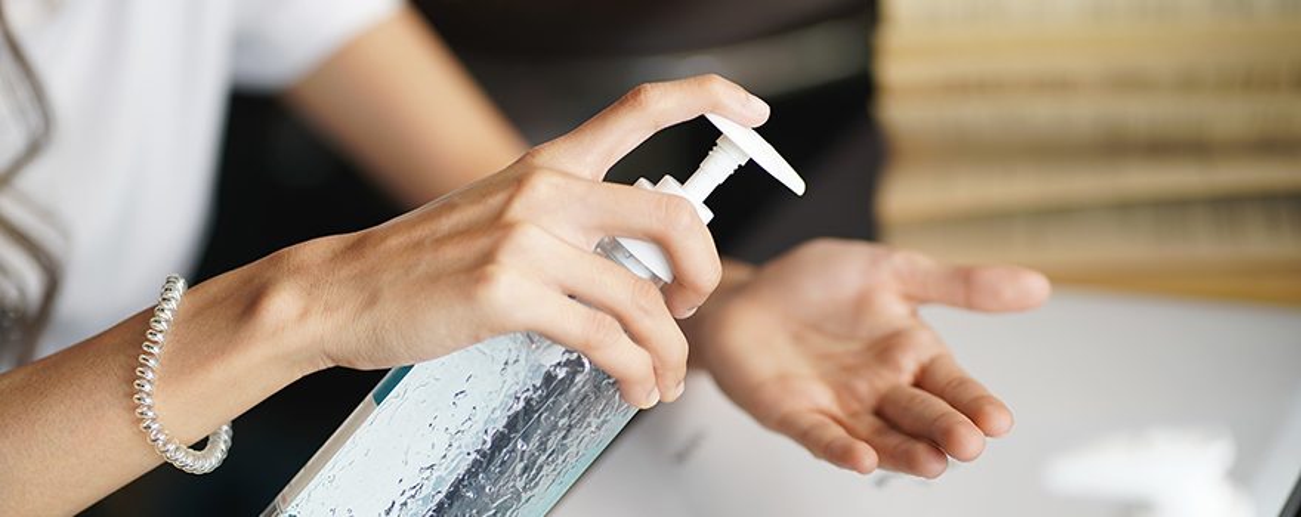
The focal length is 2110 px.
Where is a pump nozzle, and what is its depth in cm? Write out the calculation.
Location: (710, 179)
Edge pixels: (630, 253), (766, 141)
Size in the image = √((766 − 630)² + (253 − 141)²) = 176 px
Actual size ≈ 5.5 cm
Distance = focal length × actual size / size in the image = 2110 × 5.5 / 176 = 65.9 cm
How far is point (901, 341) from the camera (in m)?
0.81
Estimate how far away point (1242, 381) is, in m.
0.87
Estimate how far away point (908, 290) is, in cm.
83.1
